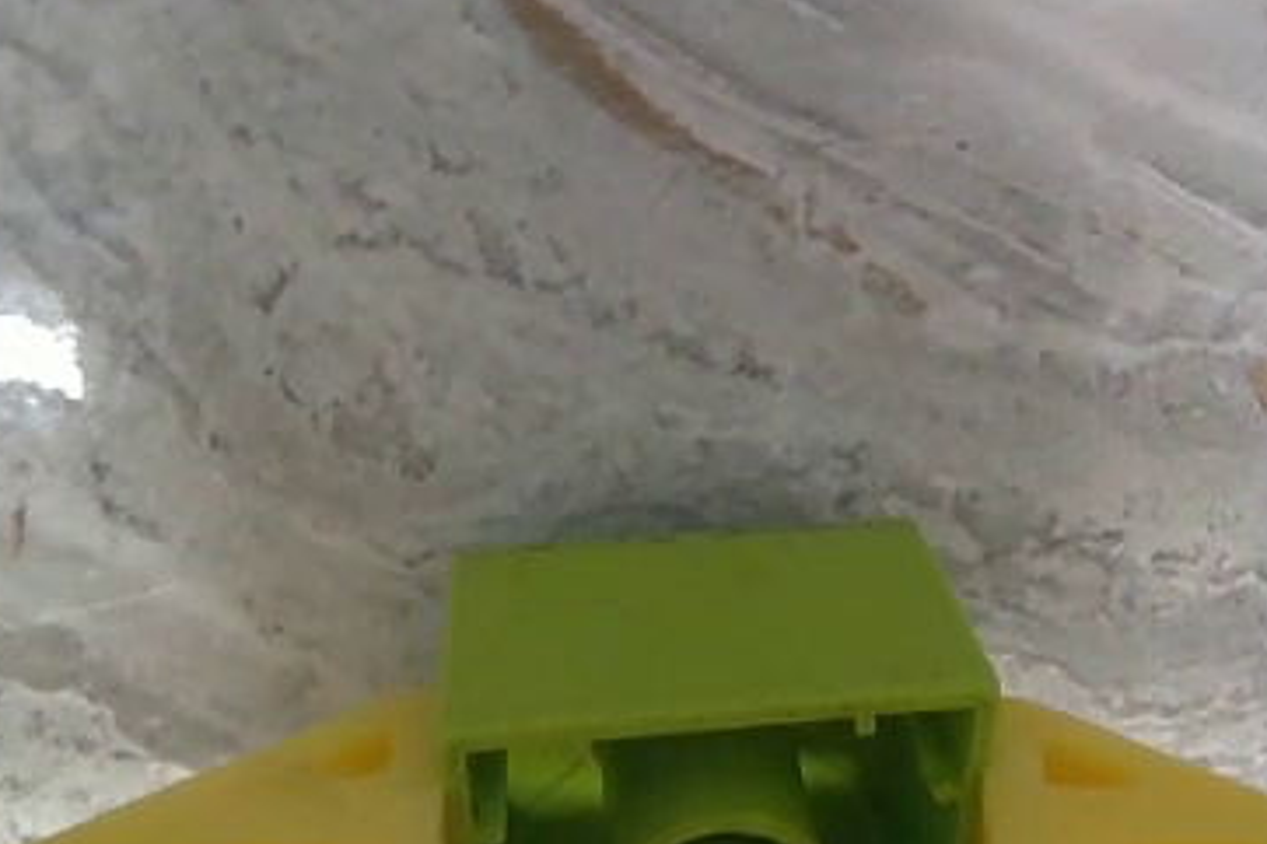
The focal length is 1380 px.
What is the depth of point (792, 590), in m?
0.09
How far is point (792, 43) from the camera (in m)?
0.09
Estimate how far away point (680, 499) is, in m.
0.10
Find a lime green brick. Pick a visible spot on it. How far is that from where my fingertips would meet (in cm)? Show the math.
Where the fingertips would meet: pixel (712, 781), depth ≈ 9.3 cm
Lime green brick: pixel (719, 737), depth ≈ 8.5 cm
Ahead = object depth - fingertip depth = 8.5 - 9.3 = -0.8 cm
Right of the fingertips ≈ 0.0 cm
Down from the fingertips ≈ -0.6 cm
Distance = sqrt(ahead^2 + right^2 + down^2) = sqrt((-0.8)^2 + 0.0^2 + (-0.6)^2) = 1.0 cm
